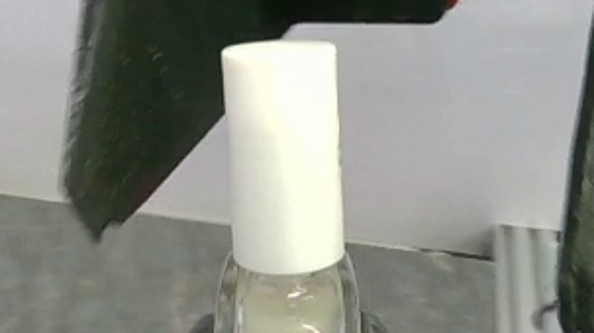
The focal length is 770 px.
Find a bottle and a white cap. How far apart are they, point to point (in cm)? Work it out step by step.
Bottle: at (287, 306), depth ≈ 10.8 cm
White cap: at (279, 81), depth ≈ 9.9 cm
Difference across the image ≈ 3.0 cm
Depth difference = 10.8 - 9.9 = 0.9 cm
Distance = √(difference across the image² + depth difference²) = √(3.0² + 0.9²) = 3.1 cm
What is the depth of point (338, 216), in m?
0.111
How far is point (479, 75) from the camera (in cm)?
78.2
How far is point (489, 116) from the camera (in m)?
0.808
